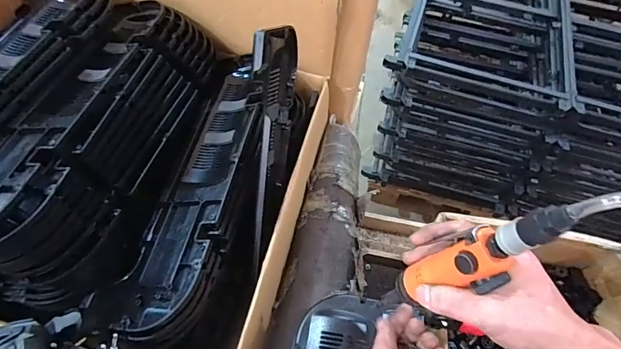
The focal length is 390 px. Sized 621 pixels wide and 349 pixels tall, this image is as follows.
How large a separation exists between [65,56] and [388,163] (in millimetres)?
1153

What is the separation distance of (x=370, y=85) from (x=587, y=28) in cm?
101.4

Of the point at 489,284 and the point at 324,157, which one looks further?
the point at 324,157

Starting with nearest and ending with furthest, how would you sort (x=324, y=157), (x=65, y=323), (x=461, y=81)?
(x=65, y=323)
(x=324, y=157)
(x=461, y=81)

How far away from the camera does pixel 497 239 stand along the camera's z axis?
0.994ft

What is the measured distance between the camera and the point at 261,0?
2.049 feet

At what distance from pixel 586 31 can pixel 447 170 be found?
101.5cm

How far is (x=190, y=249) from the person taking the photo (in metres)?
0.486

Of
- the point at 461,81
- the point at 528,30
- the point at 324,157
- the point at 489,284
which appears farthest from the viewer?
the point at 528,30

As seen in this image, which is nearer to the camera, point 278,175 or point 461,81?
point 278,175

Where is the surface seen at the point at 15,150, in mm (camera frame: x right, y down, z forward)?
(-366, -29, 484)

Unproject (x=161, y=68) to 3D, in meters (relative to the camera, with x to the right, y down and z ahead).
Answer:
(-0.228, -0.162, 0.597)

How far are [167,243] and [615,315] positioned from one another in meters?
0.748

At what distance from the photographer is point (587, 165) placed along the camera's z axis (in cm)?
134.1

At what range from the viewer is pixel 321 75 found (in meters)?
0.723

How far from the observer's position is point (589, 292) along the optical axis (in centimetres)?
72.8

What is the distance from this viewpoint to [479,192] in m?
1.522

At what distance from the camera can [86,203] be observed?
1.570ft

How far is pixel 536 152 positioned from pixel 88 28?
52.99 inches

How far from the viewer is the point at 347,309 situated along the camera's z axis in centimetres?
53.1

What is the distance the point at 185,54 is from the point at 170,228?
0.289 metres

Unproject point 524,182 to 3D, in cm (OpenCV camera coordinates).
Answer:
(76.9, 2.8, 140.7)
